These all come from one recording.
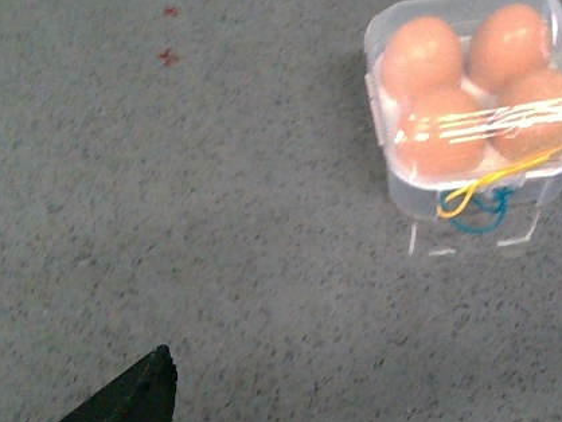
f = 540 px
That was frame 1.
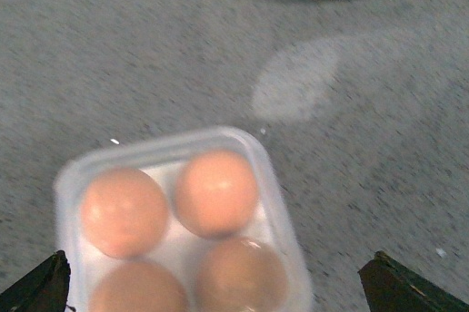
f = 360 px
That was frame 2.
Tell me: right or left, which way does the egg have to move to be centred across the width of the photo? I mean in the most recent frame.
right
